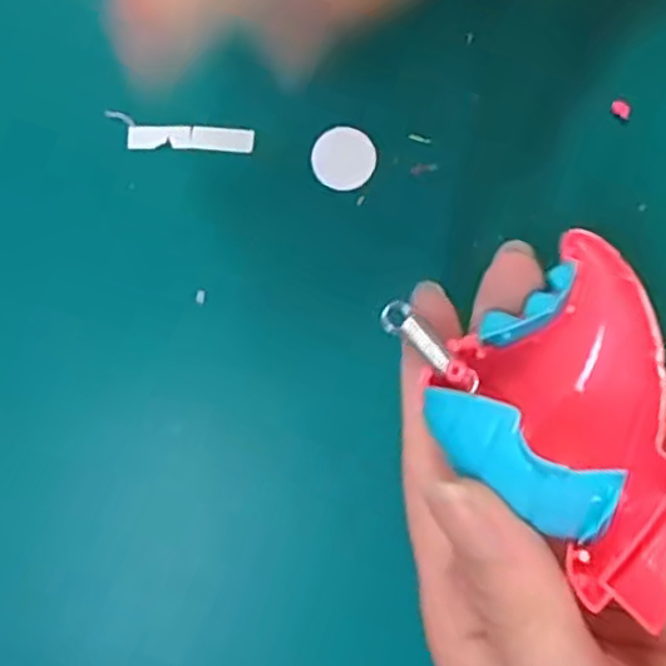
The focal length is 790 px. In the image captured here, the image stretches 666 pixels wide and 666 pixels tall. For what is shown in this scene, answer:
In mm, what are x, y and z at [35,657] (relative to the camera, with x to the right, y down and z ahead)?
(-181, 192, 546)

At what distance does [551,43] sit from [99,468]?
46.2 centimetres

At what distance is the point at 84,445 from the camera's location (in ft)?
1.915

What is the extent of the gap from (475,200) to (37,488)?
0.412m

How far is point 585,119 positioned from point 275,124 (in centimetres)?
10.0

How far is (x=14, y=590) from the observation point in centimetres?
53.1

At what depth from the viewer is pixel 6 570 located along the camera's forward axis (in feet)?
1.730

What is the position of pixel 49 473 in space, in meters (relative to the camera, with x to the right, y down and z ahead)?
(-0.186, 0.086, 0.562)

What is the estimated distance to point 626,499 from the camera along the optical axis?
0.182 metres

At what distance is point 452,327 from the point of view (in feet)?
0.645

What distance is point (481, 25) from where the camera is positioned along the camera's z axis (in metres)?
0.241

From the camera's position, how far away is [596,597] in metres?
0.166

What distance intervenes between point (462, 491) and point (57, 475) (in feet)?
1.501

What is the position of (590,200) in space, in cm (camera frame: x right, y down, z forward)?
(8.2, -4.3, 24.3)

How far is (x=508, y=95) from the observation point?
24.3 centimetres

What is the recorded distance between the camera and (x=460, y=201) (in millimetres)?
245

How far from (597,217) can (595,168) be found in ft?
0.052

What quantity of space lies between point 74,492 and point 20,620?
80 mm
